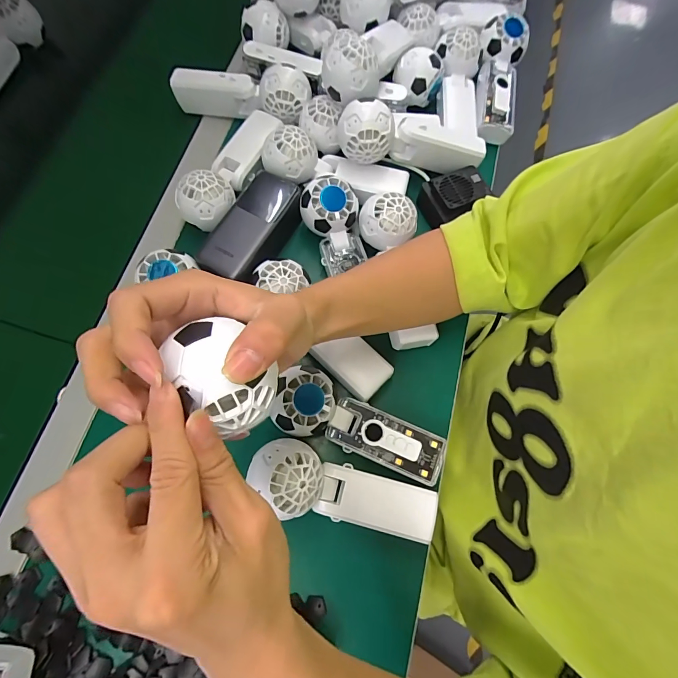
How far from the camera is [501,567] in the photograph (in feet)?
0.93

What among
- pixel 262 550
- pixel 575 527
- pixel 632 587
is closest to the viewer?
pixel 262 550

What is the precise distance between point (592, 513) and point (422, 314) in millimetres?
187

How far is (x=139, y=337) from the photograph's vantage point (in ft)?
0.53

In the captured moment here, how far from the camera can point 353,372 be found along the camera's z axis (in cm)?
37.0

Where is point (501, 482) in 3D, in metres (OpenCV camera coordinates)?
(0.142, 0.126, 0.329)

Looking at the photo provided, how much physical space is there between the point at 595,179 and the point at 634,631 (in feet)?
0.87

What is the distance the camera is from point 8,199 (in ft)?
1.92

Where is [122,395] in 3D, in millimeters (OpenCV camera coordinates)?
(-98, 25, 169)

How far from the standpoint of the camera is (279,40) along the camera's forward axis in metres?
0.49

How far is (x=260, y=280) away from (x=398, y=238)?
0.510 feet

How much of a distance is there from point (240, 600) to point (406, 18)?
638 millimetres

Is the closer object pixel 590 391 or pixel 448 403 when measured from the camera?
pixel 590 391

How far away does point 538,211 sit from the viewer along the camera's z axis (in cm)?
29.3

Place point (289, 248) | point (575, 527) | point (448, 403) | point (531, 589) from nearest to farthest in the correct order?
point (575, 527) → point (531, 589) → point (448, 403) → point (289, 248)

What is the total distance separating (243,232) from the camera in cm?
39.1

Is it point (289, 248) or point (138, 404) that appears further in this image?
point (289, 248)

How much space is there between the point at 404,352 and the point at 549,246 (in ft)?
0.55

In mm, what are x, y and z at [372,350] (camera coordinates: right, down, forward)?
(33, 11, 369)

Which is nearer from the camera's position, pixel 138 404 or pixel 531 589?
pixel 138 404

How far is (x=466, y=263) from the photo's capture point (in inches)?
12.81

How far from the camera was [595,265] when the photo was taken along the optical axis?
26.7cm

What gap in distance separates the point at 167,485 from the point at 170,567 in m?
0.03
